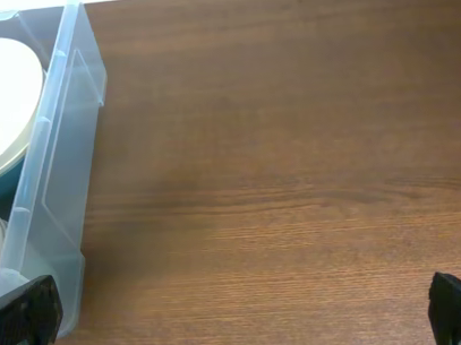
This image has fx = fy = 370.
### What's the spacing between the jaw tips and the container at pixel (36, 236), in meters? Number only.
0.226

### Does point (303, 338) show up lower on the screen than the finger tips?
yes

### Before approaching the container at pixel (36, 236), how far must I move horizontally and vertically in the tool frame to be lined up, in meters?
left by 0.146, then down by 0.090

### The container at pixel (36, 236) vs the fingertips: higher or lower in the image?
higher

